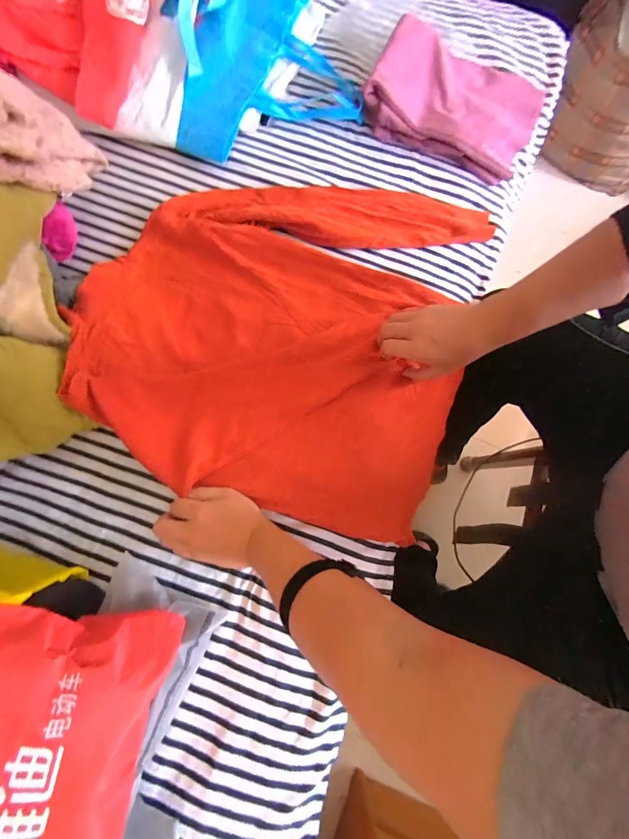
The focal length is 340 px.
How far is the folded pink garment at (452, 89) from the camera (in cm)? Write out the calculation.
Edges: (375, 63), (527, 143)
Physical span ≈ 28.7 cm
Apparent span = √((527 − 375)² + (143 − 63)²) = 172 px
Distance from the camera = focal length × physical span / apparent span = 340 × 28.7 / 172 = 56.7 cm
